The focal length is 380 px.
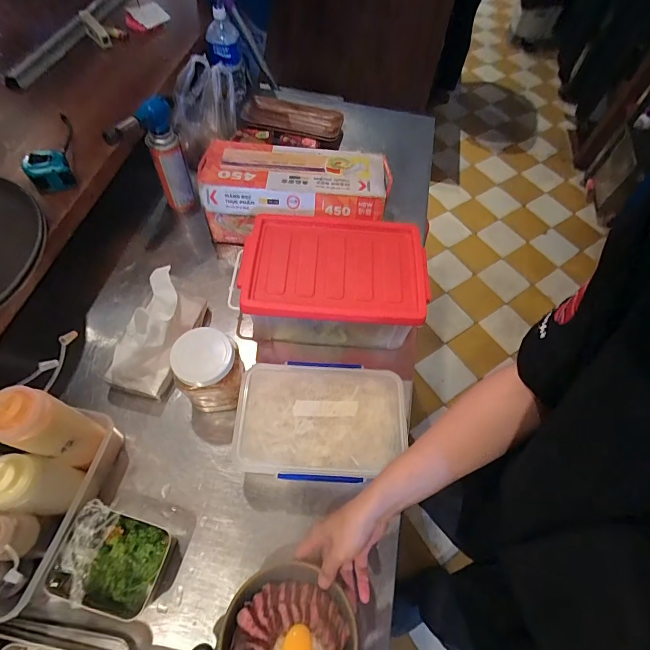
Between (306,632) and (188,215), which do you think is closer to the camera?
(306,632)

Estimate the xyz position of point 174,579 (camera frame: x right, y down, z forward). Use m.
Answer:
(-0.213, 0.360, 0.533)

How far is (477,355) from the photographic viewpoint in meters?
1.828

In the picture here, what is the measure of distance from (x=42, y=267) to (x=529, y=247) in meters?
2.389

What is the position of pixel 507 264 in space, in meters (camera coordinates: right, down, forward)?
(1.045, -0.344, 2.161)

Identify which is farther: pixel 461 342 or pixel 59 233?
pixel 461 342

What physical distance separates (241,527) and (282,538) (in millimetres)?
64

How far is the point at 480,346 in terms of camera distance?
6.059 ft

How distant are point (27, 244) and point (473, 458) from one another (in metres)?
0.711

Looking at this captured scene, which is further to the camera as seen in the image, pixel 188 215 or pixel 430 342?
pixel 430 342

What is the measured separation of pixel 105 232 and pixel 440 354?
1435mm

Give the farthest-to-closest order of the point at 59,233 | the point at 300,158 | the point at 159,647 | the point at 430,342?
the point at 430,342, the point at 300,158, the point at 59,233, the point at 159,647

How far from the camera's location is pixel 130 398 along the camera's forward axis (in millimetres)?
671

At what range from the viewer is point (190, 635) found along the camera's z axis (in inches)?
19.78

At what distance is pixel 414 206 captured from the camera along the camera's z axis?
948 millimetres

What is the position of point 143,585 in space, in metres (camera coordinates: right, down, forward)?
(-0.245, 0.351, 0.509)

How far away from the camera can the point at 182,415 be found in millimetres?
652

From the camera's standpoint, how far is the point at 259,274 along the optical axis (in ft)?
2.102

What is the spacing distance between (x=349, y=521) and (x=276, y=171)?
2.069 feet

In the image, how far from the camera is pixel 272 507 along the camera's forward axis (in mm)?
587

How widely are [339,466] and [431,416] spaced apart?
1191 millimetres

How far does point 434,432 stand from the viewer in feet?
1.517

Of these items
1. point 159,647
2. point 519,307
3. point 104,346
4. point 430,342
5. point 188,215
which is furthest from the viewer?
point 519,307
